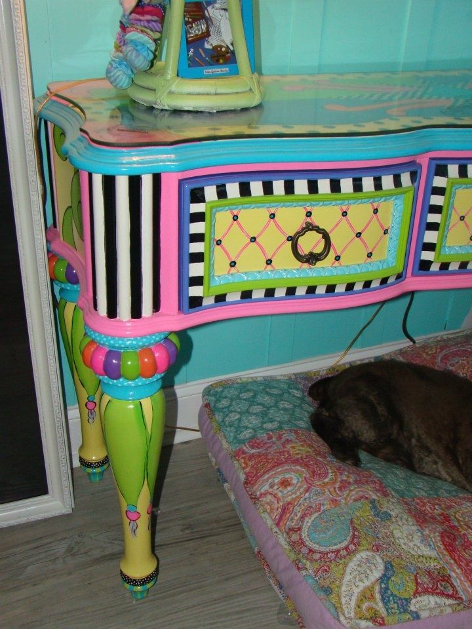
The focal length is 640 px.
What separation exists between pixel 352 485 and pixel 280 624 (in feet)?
0.88

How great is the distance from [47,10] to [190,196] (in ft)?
1.73

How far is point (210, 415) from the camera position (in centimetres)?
141

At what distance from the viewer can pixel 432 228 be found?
0.97m

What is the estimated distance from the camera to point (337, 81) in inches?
47.4

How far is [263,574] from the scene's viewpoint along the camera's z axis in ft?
3.96

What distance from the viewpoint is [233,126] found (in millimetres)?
881

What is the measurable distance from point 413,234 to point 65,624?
859 millimetres

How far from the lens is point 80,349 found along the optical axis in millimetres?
1061

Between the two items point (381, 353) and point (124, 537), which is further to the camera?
point (381, 353)

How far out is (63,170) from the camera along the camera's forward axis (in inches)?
42.1

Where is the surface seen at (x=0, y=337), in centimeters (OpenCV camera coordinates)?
(-42, 4, 116)

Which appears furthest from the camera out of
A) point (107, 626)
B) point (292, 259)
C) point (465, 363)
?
point (465, 363)

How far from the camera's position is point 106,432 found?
3.14 feet

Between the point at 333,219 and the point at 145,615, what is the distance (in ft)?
2.45

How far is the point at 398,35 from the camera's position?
1378 mm

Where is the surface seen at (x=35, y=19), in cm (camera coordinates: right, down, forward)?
(-34, -50, 109)

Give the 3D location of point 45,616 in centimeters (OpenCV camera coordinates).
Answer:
(-32, 52, 110)

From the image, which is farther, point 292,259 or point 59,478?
point 59,478

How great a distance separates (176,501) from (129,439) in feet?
1.52

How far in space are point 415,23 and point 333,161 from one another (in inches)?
28.2

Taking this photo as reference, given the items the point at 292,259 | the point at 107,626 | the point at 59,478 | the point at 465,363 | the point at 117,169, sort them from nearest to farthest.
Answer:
1. the point at 117,169
2. the point at 292,259
3. the point at 107,626
4. the point at 59,478
5. the point at 465,363

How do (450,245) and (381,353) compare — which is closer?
(450,245)
